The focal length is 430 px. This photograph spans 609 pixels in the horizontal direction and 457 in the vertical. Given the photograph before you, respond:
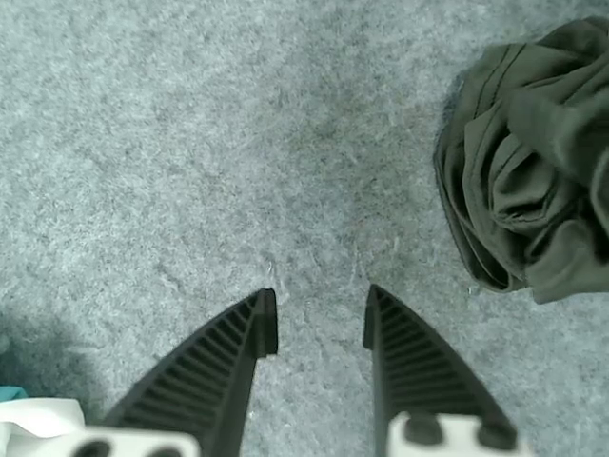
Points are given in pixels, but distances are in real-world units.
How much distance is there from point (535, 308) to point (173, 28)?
0.819 feet

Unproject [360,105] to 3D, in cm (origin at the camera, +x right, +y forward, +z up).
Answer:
(3.1, 23.4, 6.8)

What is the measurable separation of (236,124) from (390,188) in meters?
0.093

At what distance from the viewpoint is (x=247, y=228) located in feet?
0.785

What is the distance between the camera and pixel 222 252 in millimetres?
241

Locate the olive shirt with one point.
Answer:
(528,171)

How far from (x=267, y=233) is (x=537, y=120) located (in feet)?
0.466

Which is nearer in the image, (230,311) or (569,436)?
(230,311)

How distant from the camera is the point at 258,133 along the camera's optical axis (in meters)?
0.240

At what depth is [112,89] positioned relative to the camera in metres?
0.250

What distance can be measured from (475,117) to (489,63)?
3.2cm

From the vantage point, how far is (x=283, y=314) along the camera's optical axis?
0.236 metres

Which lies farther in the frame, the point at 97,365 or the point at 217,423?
the point at 97,365

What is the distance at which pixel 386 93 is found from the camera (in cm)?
23.2

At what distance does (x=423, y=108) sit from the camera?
9.04 inches

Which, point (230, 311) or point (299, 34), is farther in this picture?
point (299, 34)

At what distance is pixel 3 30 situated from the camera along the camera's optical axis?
0.848 ft

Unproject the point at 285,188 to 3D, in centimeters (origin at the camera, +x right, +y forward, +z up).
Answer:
(-1.0, 23.7, 2.3)
